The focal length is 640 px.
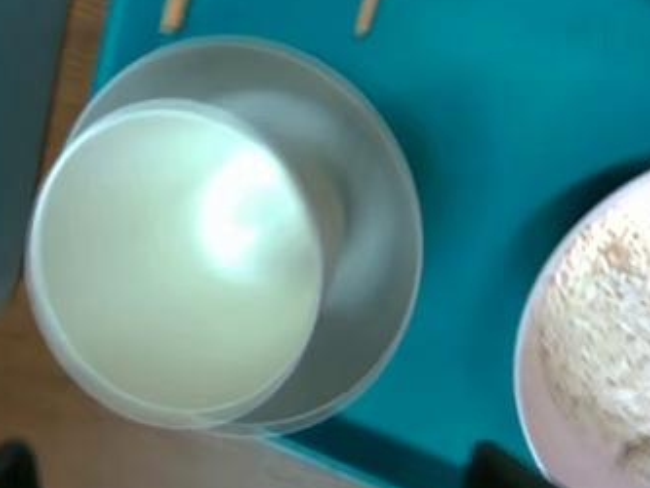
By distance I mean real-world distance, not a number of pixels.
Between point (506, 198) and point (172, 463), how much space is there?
0.551ft

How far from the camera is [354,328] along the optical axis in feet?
0.663

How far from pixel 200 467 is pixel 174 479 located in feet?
0.045

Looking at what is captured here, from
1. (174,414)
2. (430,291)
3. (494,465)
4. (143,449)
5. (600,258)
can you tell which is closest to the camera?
(494,465)

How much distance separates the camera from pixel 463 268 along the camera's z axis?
22.0cm

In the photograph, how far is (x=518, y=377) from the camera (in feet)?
0.602

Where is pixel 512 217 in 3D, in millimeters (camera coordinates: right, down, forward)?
(60, -9, 214)

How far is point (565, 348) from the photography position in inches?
7.88

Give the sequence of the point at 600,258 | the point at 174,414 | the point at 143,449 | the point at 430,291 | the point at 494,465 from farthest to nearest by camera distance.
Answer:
the point at 143,449 → the point at 430,291 → the point at 600,258 → the point at 174,414 → the point at 494,465

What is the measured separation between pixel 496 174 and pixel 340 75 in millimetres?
61

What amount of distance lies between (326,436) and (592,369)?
90 mm

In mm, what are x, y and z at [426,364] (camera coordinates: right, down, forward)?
(35, 42, 228)

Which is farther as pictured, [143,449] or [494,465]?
[143,449]

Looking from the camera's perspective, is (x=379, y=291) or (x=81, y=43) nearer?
(x=379, y=291)

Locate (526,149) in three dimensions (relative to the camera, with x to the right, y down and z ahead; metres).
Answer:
(0.063, -0.030, 0.210)

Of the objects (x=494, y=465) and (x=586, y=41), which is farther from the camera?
(x=586, y=41)

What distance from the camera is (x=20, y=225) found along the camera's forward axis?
25.6 centimetres

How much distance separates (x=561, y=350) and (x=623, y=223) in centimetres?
4.1

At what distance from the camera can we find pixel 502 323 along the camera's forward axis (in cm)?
22.2

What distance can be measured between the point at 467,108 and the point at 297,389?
0.105 m

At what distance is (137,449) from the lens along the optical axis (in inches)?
10.28

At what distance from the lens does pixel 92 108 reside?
0.190 metres

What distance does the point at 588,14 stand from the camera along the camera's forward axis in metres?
0.200
